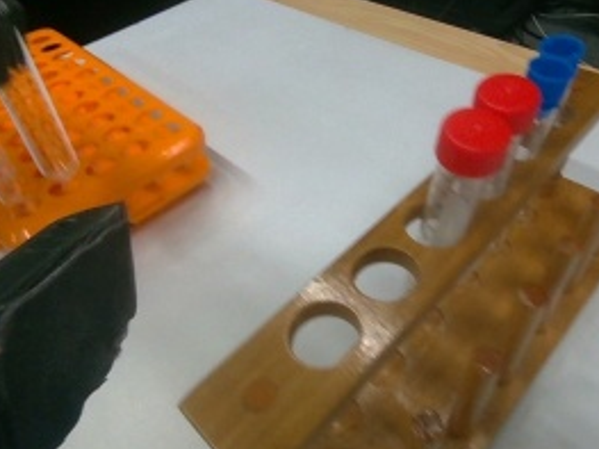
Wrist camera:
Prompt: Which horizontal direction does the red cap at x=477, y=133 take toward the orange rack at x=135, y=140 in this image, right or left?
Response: left

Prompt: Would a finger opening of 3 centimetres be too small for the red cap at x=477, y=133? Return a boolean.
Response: False

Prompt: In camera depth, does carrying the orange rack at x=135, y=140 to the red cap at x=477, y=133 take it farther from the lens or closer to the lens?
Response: closer

